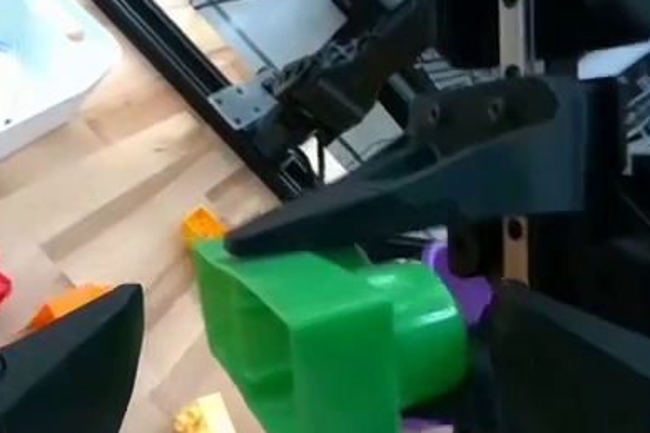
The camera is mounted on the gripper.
<question>To push the green block at pixel [333, 328] closer to the orange block at pixel [199, 219], which way in the camera image should the gripper shove it, left or right?</question>
<answer>Left.</answer>
<question>Is it false or true that the orange block at pixel [199, 219] lies on the side of the green block at pixel [333, 328] opposite the left?</question>
<answer>False.</answer>
<question>Is `depth(the green block at pixel [333, 328]) - depth(the orange block at pixel [199, 219])` negative or positive?</question>
<answer>Negative.</answer>
